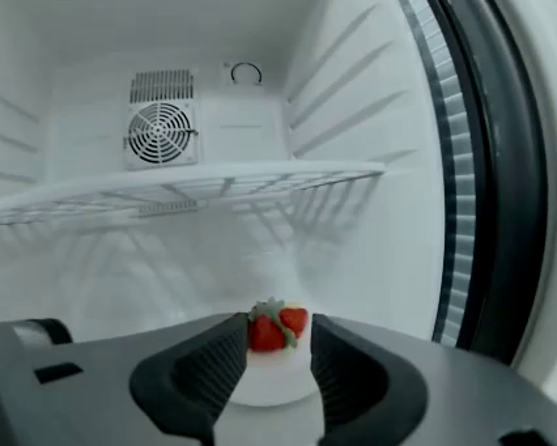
Compare the depth of pixel <327, 266> and pixel <256, 387>. Which is farther? Reply in plain English.
Looking at pixel <327, 266> and pixel <256, 387>, the one further back is pixel <327, 266>.
How far is pixel <281, 39> from me, looking through this camera? Reply in plain English.
Seen from the camera, pixel <281, 39> lies at a depth of 20.7 centimeters.
Given 20 centimeters, is pixel <442, 151> nearer the camera than that? Yes or no?
Yes.
Which is nearest the camera out of pixel <232, 232> and pixel <255, 374>? Reply in plain English.
Depth-wise, of pixel <232, 232> and pixel <255, 374>, the nearer is pixel <255, 374>.
